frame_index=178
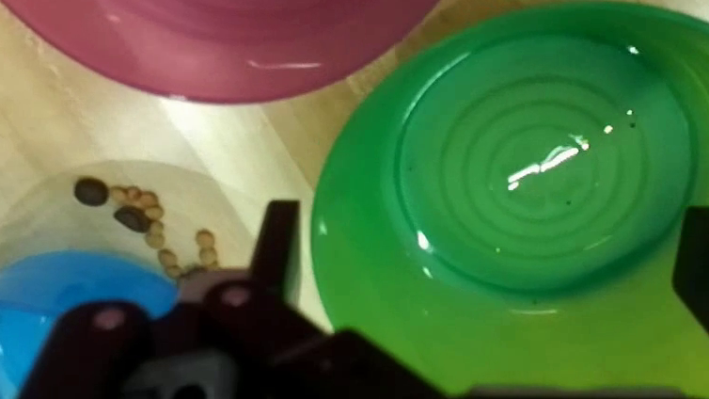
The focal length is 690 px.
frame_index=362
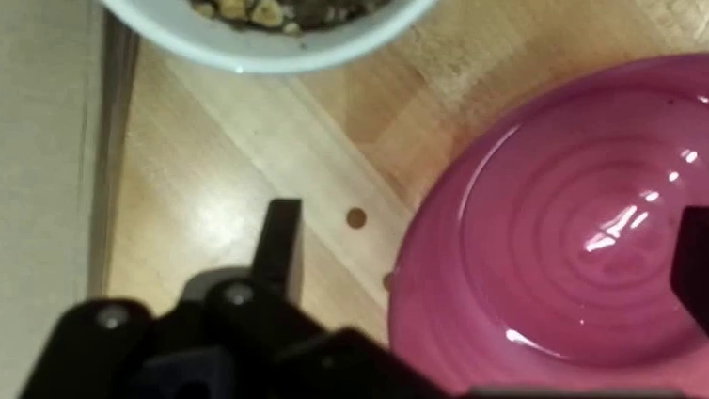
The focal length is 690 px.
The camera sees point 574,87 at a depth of 16.9 centimeters.
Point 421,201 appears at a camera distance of 19.1 centimeters.
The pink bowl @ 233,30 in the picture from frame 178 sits 17.3 centimeters from the camera.
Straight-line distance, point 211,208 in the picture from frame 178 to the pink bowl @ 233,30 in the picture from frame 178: 6.5 centimeters.
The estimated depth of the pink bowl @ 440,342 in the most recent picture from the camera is 19.4 centimeters.
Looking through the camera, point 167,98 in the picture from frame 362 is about 18.8 centimeters away.
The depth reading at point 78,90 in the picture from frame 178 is 20.4 centimeters.
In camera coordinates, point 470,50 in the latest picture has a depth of 17.4 centimeters.
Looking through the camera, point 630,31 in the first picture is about 16.6 centimeters away.
